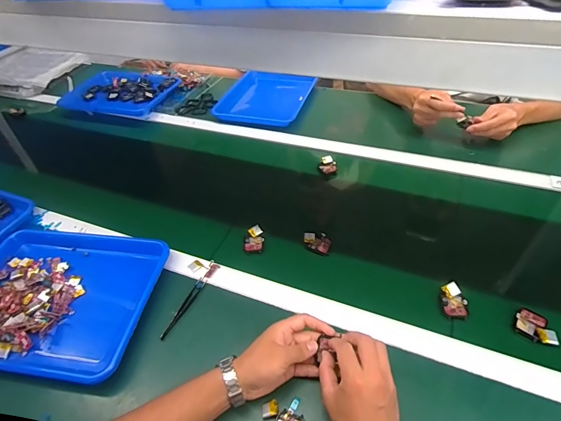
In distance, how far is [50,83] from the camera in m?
1.163

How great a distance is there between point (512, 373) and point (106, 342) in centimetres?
56.8

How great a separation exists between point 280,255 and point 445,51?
0.436 metres

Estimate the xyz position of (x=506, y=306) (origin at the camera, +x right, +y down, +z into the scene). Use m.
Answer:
(0.337, 0.142, 0.525)

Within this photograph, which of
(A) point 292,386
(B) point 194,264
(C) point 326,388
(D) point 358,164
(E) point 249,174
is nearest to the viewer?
(C) point 326,388

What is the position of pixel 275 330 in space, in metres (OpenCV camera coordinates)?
(-0.007, 0.158, 0.455)

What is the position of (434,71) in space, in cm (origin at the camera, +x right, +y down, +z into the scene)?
(12.3, -11.1, 28.1)

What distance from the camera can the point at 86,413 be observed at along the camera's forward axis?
18.02 inches

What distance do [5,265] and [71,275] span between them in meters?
0.127

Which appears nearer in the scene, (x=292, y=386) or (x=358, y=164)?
(x=292, y=386)

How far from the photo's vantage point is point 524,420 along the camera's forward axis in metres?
0.432

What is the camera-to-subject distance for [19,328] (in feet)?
1.696

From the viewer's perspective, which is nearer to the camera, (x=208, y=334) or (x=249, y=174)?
(x=208, y=334)

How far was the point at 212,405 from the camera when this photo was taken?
1.345 feet

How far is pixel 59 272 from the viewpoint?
23.71 inches

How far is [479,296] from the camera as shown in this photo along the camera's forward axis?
53.5 centimetres

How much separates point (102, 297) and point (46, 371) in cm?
12.9

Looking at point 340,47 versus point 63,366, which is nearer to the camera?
point 340,47

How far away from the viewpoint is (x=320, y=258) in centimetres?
62.5

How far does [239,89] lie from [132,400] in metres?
0.891

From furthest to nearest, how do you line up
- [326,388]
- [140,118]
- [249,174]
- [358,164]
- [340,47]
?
[249,174]
[358,164]
[140,118]
[326,388]
[340,47]

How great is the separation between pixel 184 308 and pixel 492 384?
44.4 centimetres

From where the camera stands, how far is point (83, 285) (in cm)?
59.2
